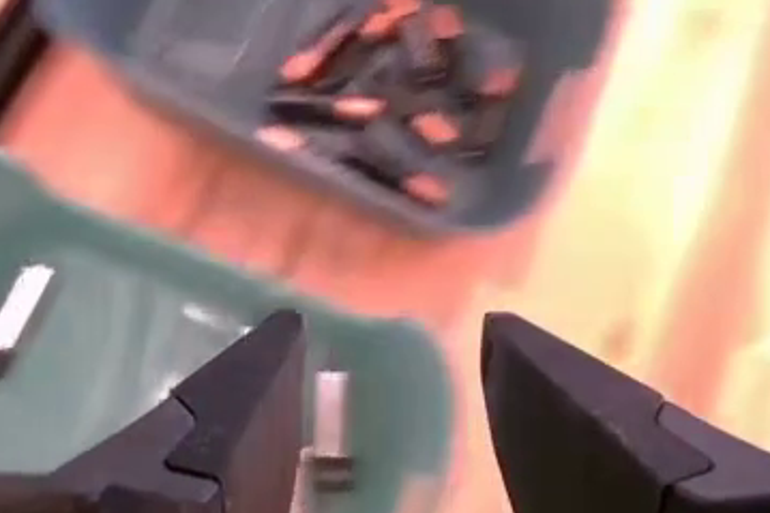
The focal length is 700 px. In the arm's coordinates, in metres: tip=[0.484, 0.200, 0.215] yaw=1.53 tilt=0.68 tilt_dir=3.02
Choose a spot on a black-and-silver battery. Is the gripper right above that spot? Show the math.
Black-and-silver battery: pixel (333, 378)
Spot straight below the gripper: (332, 420)
Gap right in the picture ≈ 0.000 m
Gap up in the picture ≈ 0.017 m
Picture right, in the arm's axes = (cos(yaw), sin(yaw)) = (cos(1.53), sin(1.53)) = (0.041, 0.999)
Picture up, in the arm's axes = (-sin(yaw), cos(yaw)) = (-0.999, 0.041)
Move = gap right × picture right + gap up × picture up = 0.000 × (0.041, 0.999) + 0.017 × (-0.999, 0.041) = (-0.017, 0.001) m
New position = tip + move = (0.484, 0.200) + (-0.017, 0.001) = (0.467, 0.201) m
Length of the move = √((-0.017)² + 0.001²) = 0.017 m
Lined up (within 0.02 m)? 0.017 < 0.02, so yes
